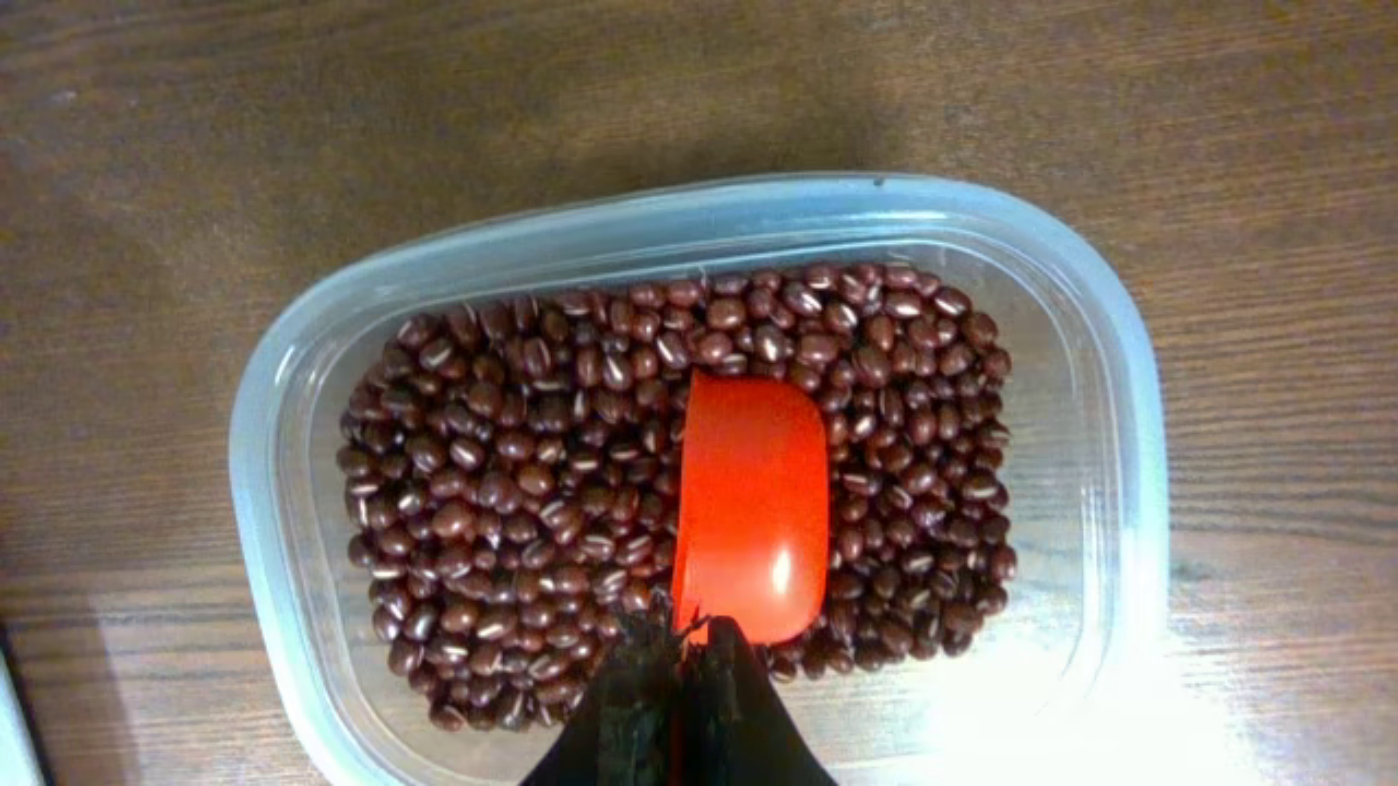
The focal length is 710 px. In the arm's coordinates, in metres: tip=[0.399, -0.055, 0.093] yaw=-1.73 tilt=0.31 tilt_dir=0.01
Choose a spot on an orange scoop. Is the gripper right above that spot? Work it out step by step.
Orange scoop: at (754, 483)
Spot straight below the gripper: (701, 566)
Error right in the image: about 0.009 m
Error up in the image: about 0.015 m
Image right, in the arm's axes = (cos(yaw), sin(yaw)) = (cos(-1.73), sin(-1.73)) = (-0.159, -0.987)
Image up, in the arm's axes = (-sin(yaw), cos(yaw)) = (0.987, -0.159)
Move = error right * image right + error up * image up = 0.009 * (-0.159, -0.987) + 0.015 * (0.987, -0.159) = (0.013, -0.011) m
New position = tip + move = (0.399, -0.055) + (0.013, -0.011) = (0.412, -0.066) m
Length of the move = sqrt(0.013^2 + (-0.011)^2) = 0.017 m
Lined up (within 0.02 m)? 0.017 < 0.02, so yes
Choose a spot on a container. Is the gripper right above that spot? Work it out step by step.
Container: at (925, 721)
Spot straight below the gripper: (701, 566)
Error right in the image: about 0.061 m
Error up in the image: about -0.072 m
Image right, in the arm's axes = (cos(yaw), sin(yaw)) = (cos(-1.73), sin(-1.73)) = (-0.159, -0.987)
Image up, in the arm's axes = (-sin(yaw), cos(yaw)) = (0.987, -0.159)
Move = error right * image right + error up * image up = 0.061 * (-0.159, -0.987) + (-0.072) * (0.987, -0.159) = (-0.081, -0.049) m
New position = tip + move = (0.399, -0.055) + (-0.081, -0.049) = (0.318, -0.104) m
Length of the move = sqrt((-0.081)^2 + (-0.049)^2) = 0.095 m
Lined up (within 0.02 m)? 0.095 >= 0.02, so no
